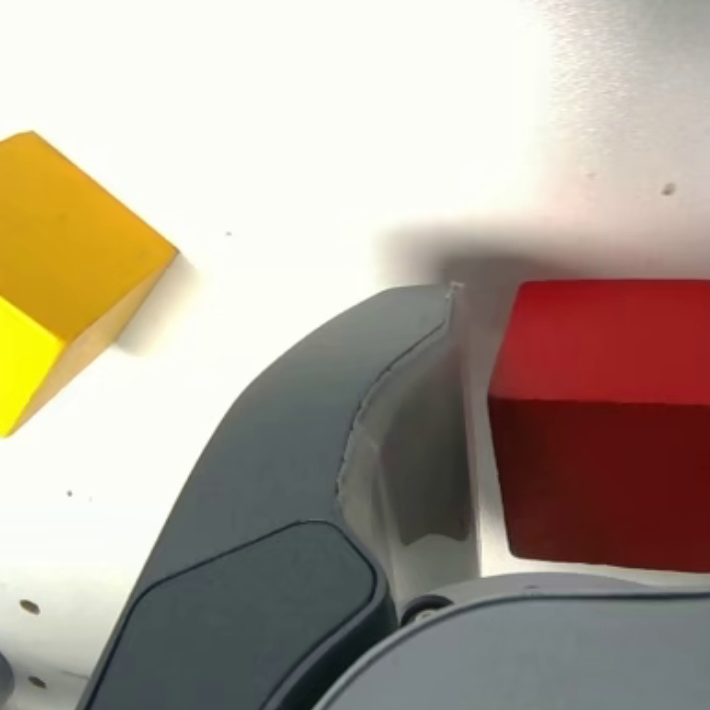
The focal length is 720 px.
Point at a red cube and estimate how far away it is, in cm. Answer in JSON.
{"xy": [617, 422], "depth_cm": 11.6}
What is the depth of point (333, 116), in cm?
13.9
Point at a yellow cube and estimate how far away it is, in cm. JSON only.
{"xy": [10, 274], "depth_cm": 13.4}
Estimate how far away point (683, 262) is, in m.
0.139
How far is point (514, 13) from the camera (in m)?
0.121
